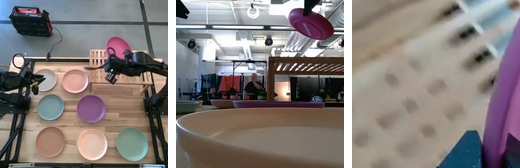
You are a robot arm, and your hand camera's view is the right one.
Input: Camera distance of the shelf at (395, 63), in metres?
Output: ~0.268 metres
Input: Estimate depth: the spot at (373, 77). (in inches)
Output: ~10.2 inches
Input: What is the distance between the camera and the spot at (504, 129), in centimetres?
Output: ~8.4 centimetres
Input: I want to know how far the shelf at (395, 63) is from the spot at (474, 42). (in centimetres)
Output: ~8.3 centimetres
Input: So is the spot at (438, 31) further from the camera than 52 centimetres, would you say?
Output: no
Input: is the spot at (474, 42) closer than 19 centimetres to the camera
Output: no
